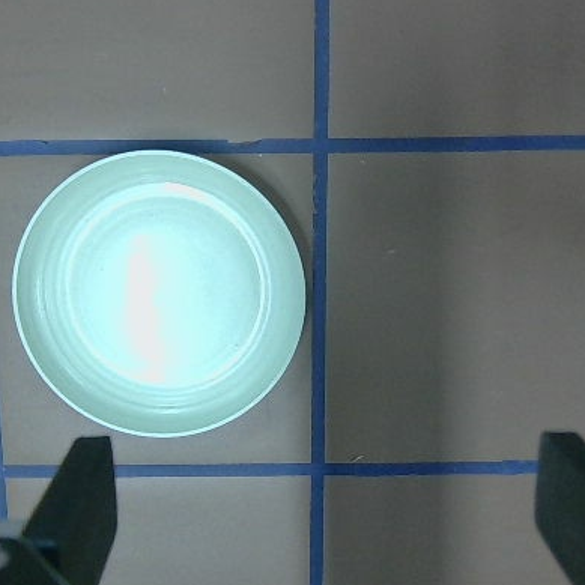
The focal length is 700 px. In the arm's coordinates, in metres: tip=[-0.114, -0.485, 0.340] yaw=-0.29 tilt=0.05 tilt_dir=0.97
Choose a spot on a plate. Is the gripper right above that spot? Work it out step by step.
Plate: pixel (160, 373)
Where the gripper would land: (294, 264)
Error right in the image ~ -0.096 m
Error up in the image ~ -0.080 m
Image right, in the arm's axes = (cos(yaw), sin(yaw)) = (cos(-0.29), sin(-0.29)) = (0.958, -0.286)
Image up, in the arm's axes = (-sin(yaw), cos(yaw)) = (0.286, 0.958)
Move = error right * image right + error up * image up = -0.096 * (0.958, -0.286) + (-0.080) * (0.286, 0.958) = (-0.115, -0.049) m
Target = tip + move = (-0.114, -0.485) + (-0.115, -0.049) = (-0.229, -0.534) m
Length of the move = sqrt((-0.115)**2 + (-0.049)**2) = 0.125 m
Lined up (within 0.02 m)? 0.125 >= 0.02, so no
